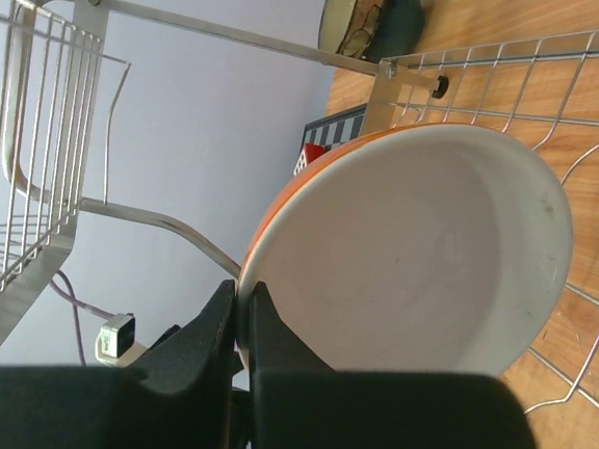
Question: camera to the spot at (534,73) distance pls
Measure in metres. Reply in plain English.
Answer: The spot at (534,73) lies at roughly 0.365 m from the camera.

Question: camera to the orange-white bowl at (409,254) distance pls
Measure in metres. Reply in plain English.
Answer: The orange-white bowl at (409,254) lies at roughly 0.184 m from the camera.

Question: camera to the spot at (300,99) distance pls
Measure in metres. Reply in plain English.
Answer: The spot at (300,99) lies at roughly 0.913 m from the camera.

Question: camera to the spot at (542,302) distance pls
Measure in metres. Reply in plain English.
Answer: The spot at (542,302) lies at roughly 0.172 m from the camera.

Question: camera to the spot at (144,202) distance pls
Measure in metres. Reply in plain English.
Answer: The spot at (144,202) lies at roughly 0.876 m from the camera.

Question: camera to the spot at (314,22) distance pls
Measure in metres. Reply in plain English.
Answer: The spot at (314,22) lies at roughly 0.895 m from the camera.

